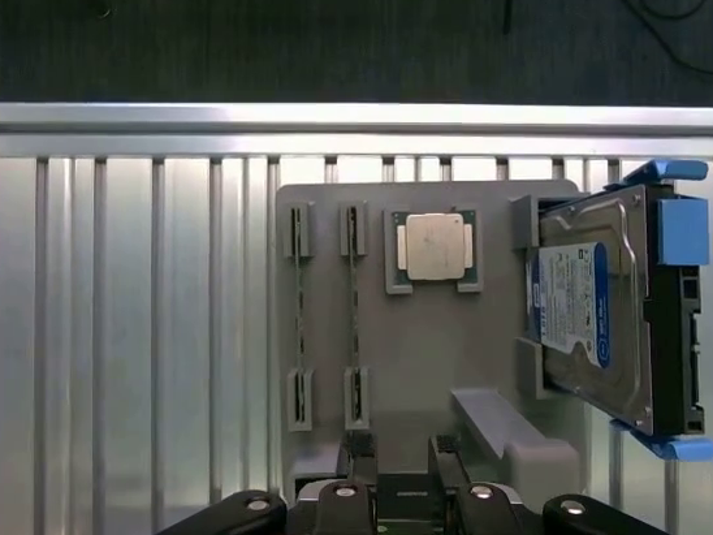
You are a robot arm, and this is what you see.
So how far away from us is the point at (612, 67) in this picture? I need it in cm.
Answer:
120.4 centimeters.
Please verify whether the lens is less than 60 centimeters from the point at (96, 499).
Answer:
Yes.
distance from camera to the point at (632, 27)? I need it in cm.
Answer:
120.9 centimeters.
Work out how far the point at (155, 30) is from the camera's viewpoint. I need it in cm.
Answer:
120.0 centimeters.
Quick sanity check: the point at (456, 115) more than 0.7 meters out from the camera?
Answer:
No.
